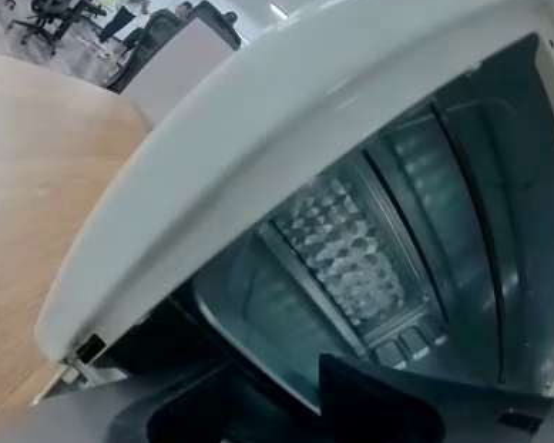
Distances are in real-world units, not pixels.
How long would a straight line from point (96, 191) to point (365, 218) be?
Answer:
32.1 centimeters
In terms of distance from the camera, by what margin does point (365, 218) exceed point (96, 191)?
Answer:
12.1 centimeters
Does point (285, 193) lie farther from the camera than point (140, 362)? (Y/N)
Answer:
N
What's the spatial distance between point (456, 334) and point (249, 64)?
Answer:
37.5 centimeters
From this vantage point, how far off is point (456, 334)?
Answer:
23.0 centimeters
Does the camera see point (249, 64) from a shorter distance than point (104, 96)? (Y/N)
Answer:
Y
